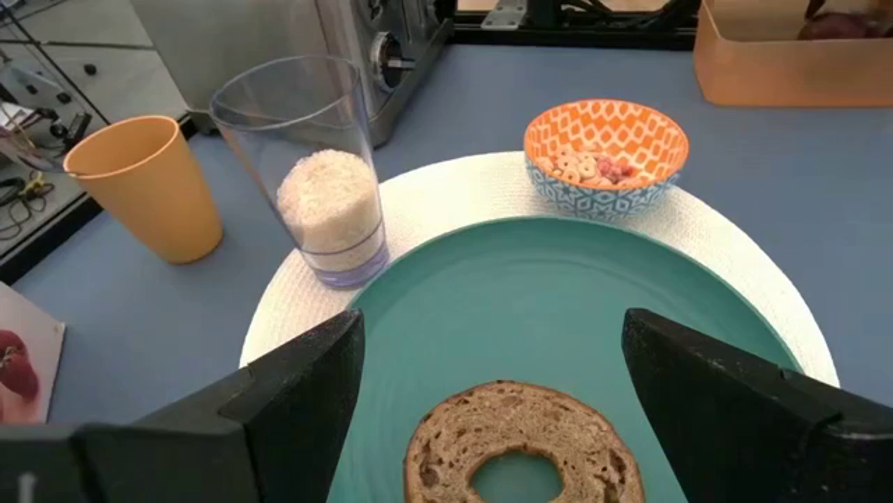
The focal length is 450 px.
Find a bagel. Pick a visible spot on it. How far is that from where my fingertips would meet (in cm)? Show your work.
Where the fingertips would meet: pixel (492, 336), depth ≈ 11.0 cm
Bagel: pixel (523, 440), depth ≈ 22.4 cm
Ahead = object depth − fingertip depth = 22.4 − 11.0 = 11.4 cm
Right of the fingertips ≈ 2.7 cm
Down from the fingertips ≈ 7.2 cm
Straight-line distance = √(ahead² + right² + down²) = √(11.4² + 2.7² + 7.2²) = 13.8 cm
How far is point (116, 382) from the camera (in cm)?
31.2
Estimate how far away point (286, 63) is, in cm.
28.6
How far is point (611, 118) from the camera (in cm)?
39.2
